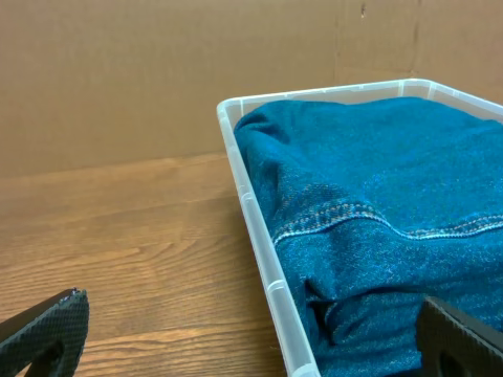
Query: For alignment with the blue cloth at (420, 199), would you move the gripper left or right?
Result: Right.
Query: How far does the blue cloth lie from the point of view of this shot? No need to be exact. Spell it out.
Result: Two hundred twenty-three millimetres.
